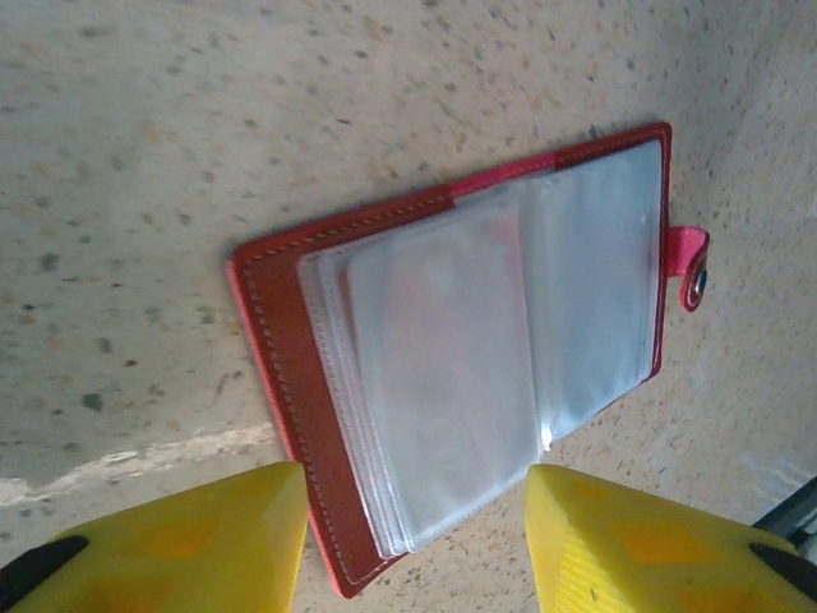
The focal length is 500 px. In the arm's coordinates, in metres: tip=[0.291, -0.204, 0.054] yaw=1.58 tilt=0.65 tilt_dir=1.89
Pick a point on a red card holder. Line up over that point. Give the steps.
Red card holder: pixel (264, 281)
Spot straight below the gripper: (328, 411)
Error right in the image ≈ -0.012 m
Error up in the image ≈ 0.034 m
Image right, in the arm's axes = (cos(yaw), sin(yaw)) = (cos(1.58), sin(1.58)) = (-0.009, 1.000)
Image up, in the arm's axes = (-sin(yaw), cos(yaw)) = (-1.000, -0.009)
Move = error right × image right + error up × image up = -0.012 × (-0.009, 1.000) + 0.034 × (-1.000, -0.009) = (-0.034, -0.012) m
New position = tip + move = (0.291, -0.204) + (-0.034, -0.012) = (0.257, -0.216) m
Distance to move = √((-0.034)² + (-0.012)²) = 0.036 m
Already lined up (within 0.02 m)? 0.036 ≥ 0.02, so no
